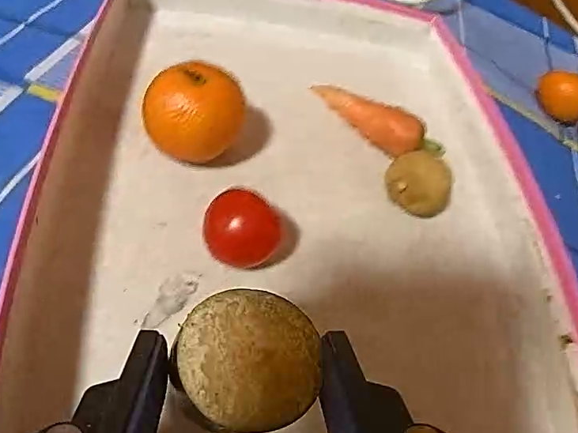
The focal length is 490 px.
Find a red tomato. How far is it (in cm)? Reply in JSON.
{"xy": [241, 226], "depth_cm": 15.1}
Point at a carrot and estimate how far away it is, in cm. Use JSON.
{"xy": [386, 126], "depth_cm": 20.7}
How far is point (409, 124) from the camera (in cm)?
20.3
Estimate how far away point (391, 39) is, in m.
0.268
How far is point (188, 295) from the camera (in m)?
0.156
